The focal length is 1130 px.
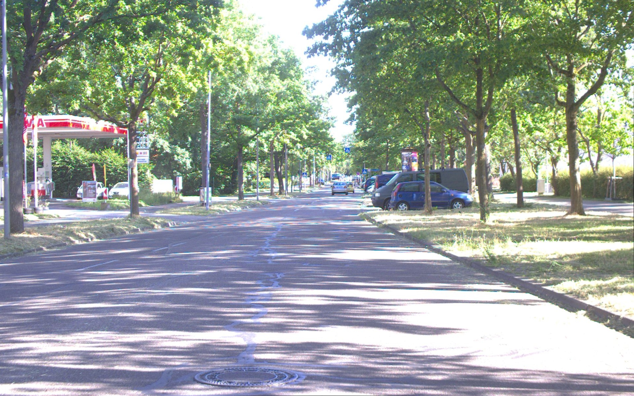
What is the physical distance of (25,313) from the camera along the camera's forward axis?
13135mm

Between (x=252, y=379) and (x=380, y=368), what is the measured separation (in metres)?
1.33

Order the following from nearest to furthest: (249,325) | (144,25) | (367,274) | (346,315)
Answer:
(249,325) < (346,315) < (367,274) < (144,25)

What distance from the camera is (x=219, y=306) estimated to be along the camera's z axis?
530 inches

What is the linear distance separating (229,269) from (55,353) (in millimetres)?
9213

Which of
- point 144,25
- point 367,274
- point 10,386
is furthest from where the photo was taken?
point 144,25

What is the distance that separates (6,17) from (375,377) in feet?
87.4

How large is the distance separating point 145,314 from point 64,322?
96cm

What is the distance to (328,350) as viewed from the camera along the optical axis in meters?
10.0

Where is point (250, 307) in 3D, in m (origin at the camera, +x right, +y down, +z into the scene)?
(-0.77, 1.33, 13.43)

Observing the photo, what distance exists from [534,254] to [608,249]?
1.47 meters

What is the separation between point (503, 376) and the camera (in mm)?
8899

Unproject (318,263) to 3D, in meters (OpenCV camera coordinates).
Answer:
(0.07, 1.24, 20.40)

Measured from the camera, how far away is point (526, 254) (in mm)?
21204

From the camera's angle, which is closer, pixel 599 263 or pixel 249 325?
pixel 249 325

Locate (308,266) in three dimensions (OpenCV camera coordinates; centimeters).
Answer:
(-11, 125, 1955)

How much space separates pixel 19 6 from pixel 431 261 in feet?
50.9

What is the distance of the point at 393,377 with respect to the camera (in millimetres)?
8780

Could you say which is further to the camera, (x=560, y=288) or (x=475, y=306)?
(x=560, y=288)

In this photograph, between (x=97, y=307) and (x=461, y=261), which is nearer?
(x=97, y=307)

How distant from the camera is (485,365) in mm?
9384

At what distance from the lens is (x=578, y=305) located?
13858mm

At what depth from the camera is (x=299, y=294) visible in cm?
1482
